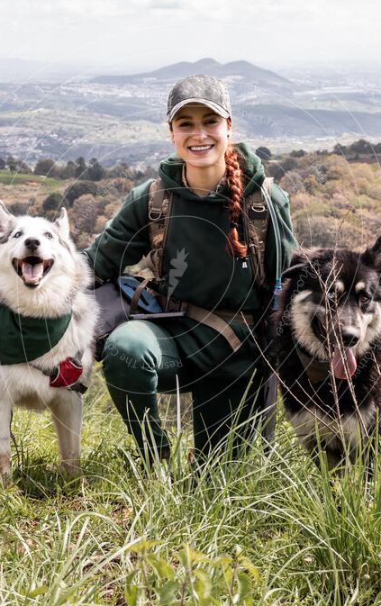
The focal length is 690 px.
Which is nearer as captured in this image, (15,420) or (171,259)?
(171,259)

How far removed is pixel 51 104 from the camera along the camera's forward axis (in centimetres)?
393

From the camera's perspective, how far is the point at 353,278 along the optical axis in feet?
13.1

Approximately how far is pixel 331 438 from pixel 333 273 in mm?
988

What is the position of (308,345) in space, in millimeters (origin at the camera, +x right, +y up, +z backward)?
(729, -261, -4251)

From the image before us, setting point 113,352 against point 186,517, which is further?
point 113,352

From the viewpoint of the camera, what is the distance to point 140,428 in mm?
4125

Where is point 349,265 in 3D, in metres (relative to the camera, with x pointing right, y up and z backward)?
(0.93, 0.22, -4.05)

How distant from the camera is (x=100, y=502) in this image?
3.80m

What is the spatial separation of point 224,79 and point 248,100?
0.20m

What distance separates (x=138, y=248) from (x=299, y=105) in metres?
1.32

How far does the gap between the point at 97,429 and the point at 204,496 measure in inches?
77.5

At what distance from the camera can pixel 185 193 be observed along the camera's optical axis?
166 inches

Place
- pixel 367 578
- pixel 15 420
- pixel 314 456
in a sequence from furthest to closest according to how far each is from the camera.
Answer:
pixel 15 420
pixel 314 456
pixel 367 578

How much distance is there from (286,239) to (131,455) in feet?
5.31

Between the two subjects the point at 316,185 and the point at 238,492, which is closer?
the point at 238,492

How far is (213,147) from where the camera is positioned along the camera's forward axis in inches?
161

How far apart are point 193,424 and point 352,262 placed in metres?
1.59

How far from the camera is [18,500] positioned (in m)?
3.67

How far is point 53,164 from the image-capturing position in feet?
13.2

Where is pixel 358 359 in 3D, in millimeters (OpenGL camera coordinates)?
(1022, -346, -4207)

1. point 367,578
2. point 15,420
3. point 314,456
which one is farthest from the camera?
point 15,420

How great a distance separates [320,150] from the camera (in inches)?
164
